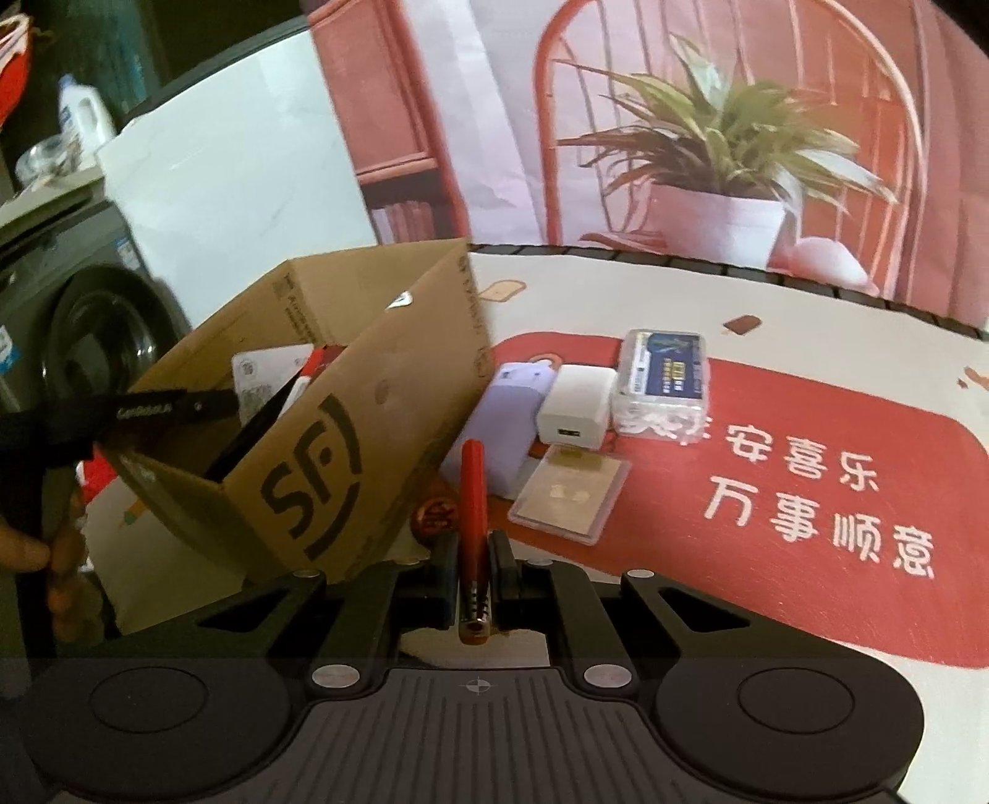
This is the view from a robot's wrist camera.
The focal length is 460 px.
the white charger near 572,412 width across (cm): 3.7
the table near 773,557 vs the white charger near 572,412 nearer: table
